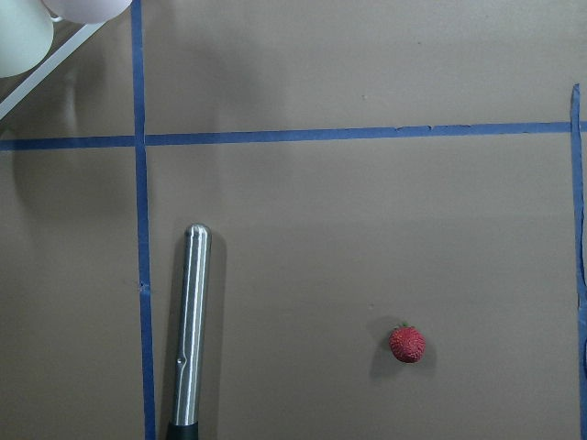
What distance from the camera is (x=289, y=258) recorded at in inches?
15.26

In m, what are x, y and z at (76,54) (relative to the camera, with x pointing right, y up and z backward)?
(-0.198, 0.153, -0.387)

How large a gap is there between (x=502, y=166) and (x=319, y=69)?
7.42 inches

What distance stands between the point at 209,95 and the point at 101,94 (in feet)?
0.323

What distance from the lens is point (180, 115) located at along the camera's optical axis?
38.8 centimetres

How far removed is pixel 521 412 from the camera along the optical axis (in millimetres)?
388

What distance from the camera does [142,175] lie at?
387 mm

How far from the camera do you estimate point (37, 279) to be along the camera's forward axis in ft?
1.267

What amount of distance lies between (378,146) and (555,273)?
19.9cm

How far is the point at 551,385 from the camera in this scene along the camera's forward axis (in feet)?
1.273

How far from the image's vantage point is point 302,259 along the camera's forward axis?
38.8 centimetres

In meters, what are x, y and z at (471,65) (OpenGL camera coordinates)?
(0.162, 0.143, -0.389)

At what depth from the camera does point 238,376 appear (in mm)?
387

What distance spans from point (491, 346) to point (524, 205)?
0.131 m

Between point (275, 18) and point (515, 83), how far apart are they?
226 mm

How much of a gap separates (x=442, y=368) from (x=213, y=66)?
0.345m

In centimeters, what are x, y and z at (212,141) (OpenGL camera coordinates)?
(-7.4, 7.4, -38.8)

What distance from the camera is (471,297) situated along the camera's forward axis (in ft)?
1.273
